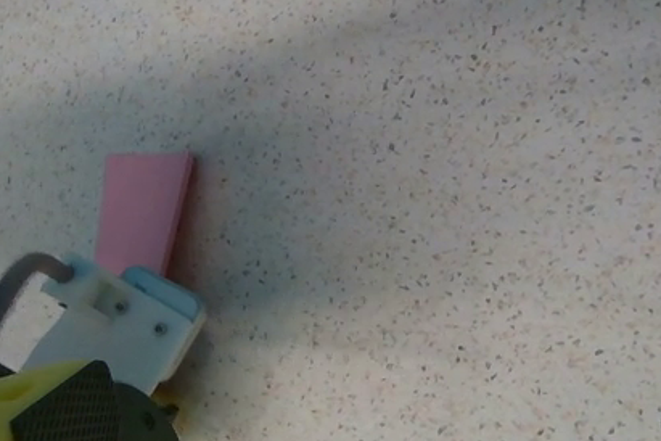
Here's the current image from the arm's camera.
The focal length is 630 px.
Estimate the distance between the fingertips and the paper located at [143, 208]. 32 cm
